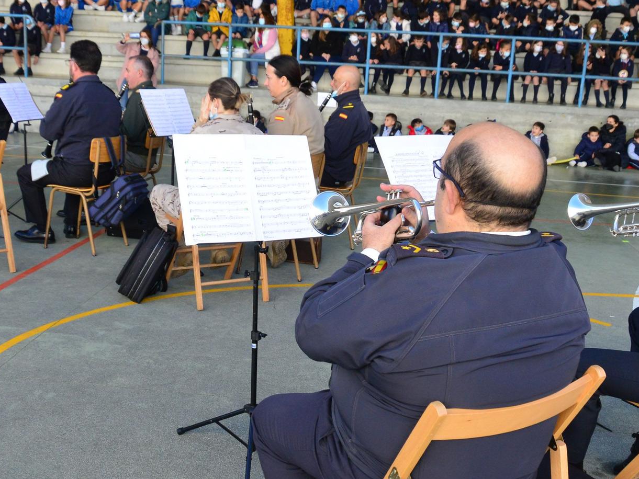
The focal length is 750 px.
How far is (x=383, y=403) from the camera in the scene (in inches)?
76.3

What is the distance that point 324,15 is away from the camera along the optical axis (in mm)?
14736

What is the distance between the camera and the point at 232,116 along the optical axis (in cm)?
525

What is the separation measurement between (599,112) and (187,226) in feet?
36.6

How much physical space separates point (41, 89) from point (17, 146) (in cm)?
305

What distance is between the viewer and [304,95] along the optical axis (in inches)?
237

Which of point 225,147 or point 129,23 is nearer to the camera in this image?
point 225,147

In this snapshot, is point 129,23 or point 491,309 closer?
point 491,309

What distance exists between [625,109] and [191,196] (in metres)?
11.4

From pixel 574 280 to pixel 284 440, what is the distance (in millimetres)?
976

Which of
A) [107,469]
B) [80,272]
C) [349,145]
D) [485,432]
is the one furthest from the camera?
[349,145]

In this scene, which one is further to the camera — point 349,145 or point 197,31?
point 197,31

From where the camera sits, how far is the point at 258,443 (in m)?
2.37

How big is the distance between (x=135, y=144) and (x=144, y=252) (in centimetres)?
225

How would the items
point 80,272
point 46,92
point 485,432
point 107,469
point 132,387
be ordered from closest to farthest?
point 485,432
point 107,469
point 132,387
point 80,272
point 46,92

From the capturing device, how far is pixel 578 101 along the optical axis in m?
12.9

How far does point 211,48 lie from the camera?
1500 cm

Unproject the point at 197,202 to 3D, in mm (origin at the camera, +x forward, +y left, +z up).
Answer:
(3344, 549, 166)

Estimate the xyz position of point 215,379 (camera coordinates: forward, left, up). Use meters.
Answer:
(3.85, 0.54, -0.73)

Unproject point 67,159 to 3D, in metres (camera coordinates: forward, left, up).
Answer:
(5.90, 1.99, 0.63)

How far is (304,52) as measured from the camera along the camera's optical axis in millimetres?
14153

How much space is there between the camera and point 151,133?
6.66 metres

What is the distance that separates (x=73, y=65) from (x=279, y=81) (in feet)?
5.48
